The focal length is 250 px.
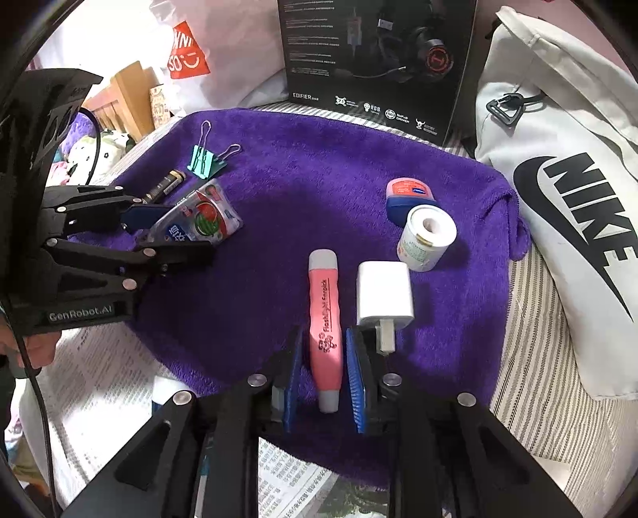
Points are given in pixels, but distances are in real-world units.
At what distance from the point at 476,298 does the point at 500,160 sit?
0.458ft

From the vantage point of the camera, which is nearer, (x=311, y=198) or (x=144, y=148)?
(x=311, y=198)

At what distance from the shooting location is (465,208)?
0.16 metres

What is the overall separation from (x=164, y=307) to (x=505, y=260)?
8.47 inches

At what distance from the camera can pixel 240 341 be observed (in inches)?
5.08

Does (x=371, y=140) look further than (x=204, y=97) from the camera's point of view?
No

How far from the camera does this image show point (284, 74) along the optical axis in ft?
0.81

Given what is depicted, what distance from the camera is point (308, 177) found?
18.9cm

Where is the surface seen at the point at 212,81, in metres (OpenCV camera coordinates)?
(-0.140, -0.239, 0.214)

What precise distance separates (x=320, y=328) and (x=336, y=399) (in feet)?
0.12

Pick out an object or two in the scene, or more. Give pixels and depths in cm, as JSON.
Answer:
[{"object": "stiff pink stick", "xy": [325, 323], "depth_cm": 12.1}]

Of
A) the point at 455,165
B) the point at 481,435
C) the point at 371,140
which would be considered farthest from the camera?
the point at 371,140

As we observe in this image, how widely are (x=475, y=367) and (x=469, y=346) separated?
0.01 m

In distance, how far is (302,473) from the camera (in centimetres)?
9.6

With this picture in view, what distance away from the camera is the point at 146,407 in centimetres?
11.1

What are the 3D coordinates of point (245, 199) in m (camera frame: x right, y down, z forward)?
(-0.063, -0.057, 0.182)

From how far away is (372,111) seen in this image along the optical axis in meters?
0.23

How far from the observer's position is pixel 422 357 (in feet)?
0.40
